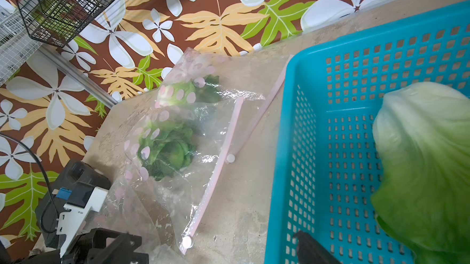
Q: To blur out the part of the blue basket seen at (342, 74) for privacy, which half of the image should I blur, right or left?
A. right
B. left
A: A
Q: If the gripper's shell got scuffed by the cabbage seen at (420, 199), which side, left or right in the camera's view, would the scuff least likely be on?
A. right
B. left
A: B
